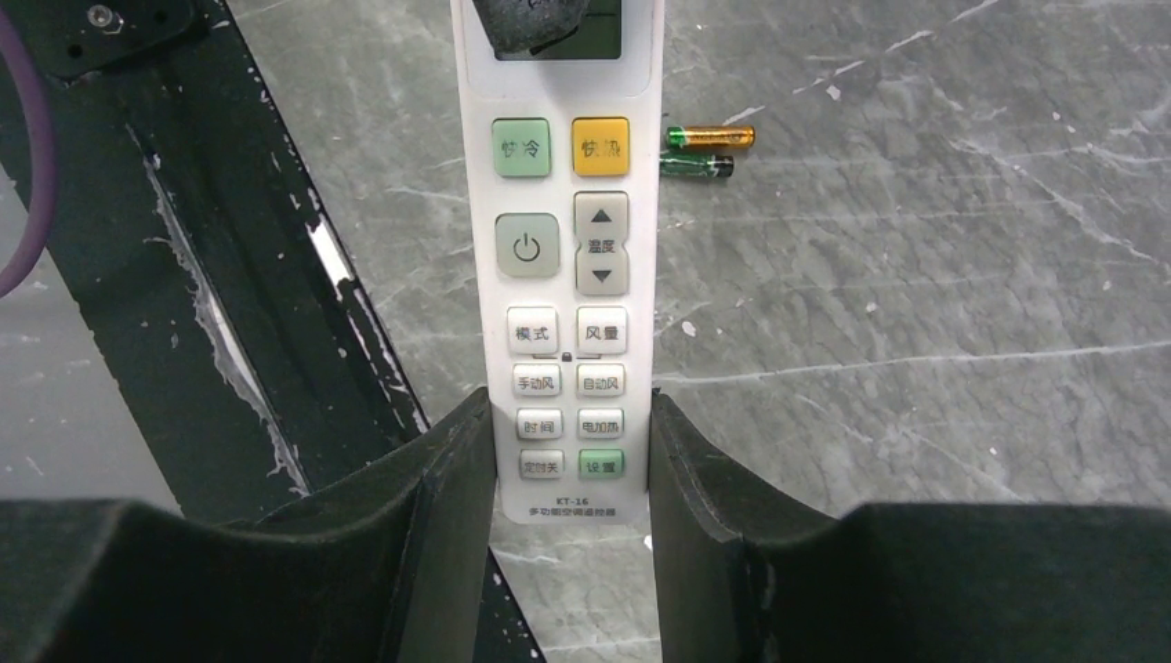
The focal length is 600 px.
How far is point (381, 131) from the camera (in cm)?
28.8
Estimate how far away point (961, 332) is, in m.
0.307
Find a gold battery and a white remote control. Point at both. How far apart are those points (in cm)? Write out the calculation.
Gold battery: at (685, 137), depth ≈ 29.0 cm
White remote control: at (562, 104), depth ≈ 10.2 cm
Offset in the image plane ≈ 7.3 cm
Depth offset = 29.0 - 10.2 = 18.8 cm
Total distance = √(offset in the image plane² + depth offset²) = √(7.3² + 18.8²) = 20.2 cm
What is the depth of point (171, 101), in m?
0.279
